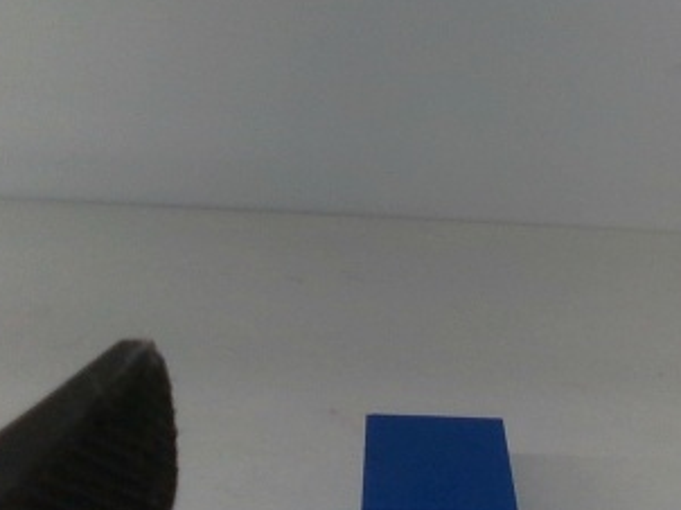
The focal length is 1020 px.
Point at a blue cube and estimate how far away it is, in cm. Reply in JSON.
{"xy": [436, 477], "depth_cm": 34.0}
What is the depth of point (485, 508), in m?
0.327
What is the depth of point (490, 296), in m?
0.577
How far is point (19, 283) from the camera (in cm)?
54.9
